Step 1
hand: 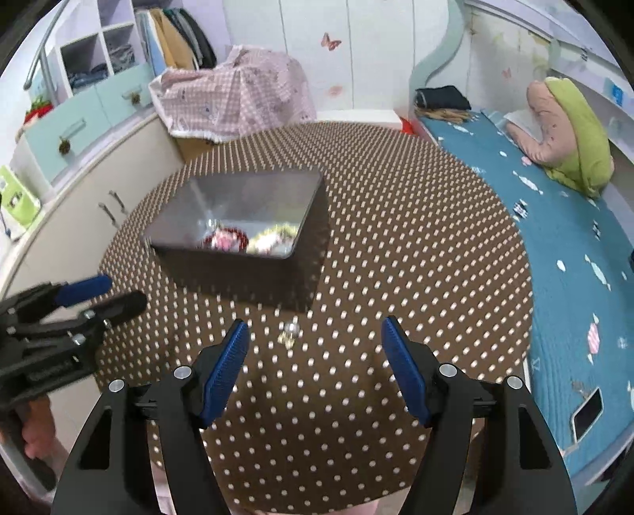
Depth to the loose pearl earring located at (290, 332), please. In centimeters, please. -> 17.4cm
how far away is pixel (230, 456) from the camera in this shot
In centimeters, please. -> 12.2cm
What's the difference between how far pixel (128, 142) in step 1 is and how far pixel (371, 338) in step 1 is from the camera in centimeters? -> 51.5cm
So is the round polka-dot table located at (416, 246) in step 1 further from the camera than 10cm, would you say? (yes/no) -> yes
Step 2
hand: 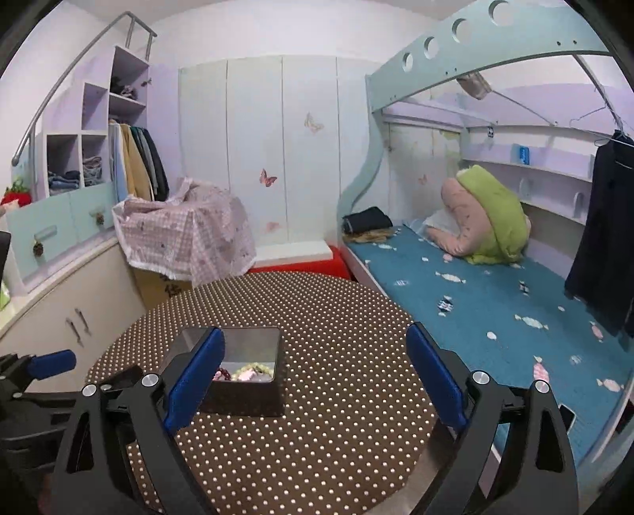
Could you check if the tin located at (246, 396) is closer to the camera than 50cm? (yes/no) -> yes
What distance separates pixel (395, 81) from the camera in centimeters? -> 107.3cm
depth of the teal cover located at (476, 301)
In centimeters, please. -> 88.7cm
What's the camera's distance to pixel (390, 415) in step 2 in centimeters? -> 23.5cm
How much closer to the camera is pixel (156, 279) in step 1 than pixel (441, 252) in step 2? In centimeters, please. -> 118.0cm
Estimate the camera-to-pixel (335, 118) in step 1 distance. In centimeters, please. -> 130.2cm
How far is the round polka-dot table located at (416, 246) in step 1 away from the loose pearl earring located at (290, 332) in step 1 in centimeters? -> 13.7cm
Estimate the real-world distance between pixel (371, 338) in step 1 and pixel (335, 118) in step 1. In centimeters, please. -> 147.3cm
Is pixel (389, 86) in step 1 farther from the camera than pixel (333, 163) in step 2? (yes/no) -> no
